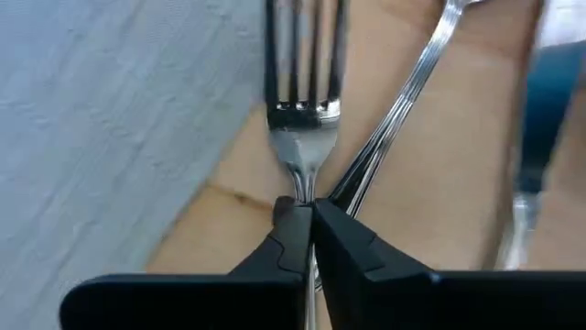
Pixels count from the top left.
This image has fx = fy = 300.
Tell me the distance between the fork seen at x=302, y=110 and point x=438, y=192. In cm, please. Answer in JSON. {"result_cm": 6.1}
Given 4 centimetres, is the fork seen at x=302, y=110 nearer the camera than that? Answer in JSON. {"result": false}
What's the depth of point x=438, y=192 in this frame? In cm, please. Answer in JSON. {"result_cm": 11.5}
